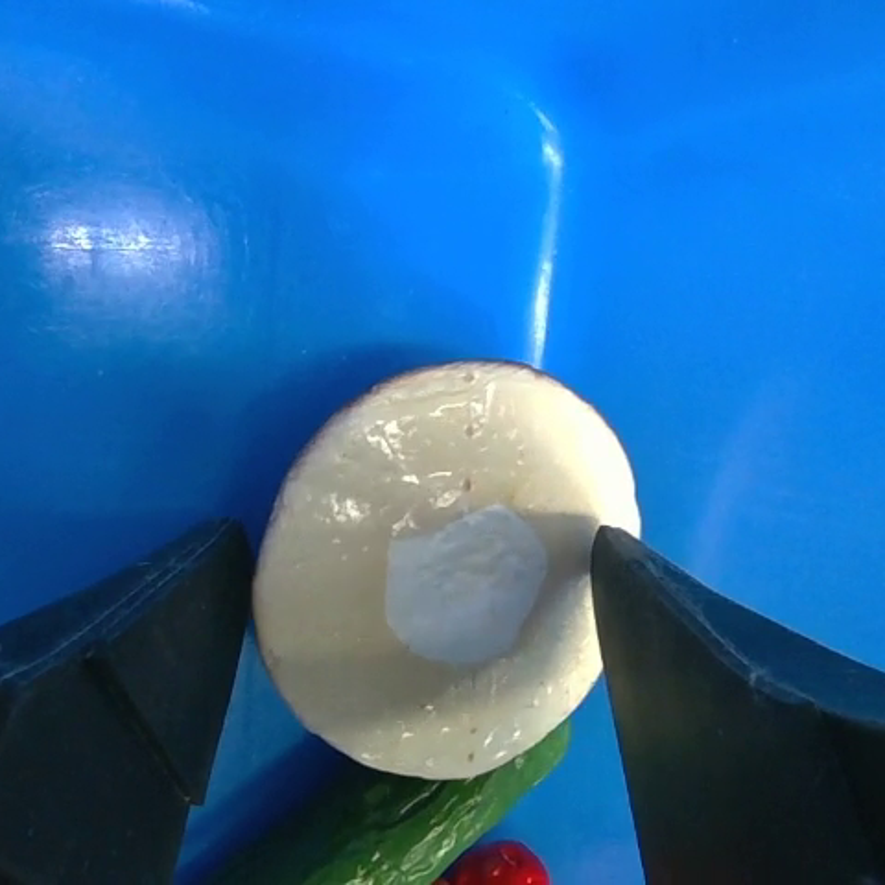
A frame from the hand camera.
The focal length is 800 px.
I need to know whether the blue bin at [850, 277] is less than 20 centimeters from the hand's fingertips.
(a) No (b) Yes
b
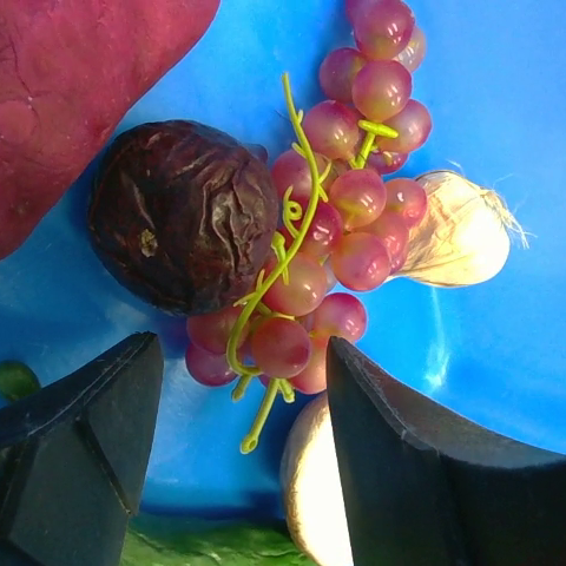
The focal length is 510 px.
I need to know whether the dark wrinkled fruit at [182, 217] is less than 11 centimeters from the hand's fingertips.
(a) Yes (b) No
a
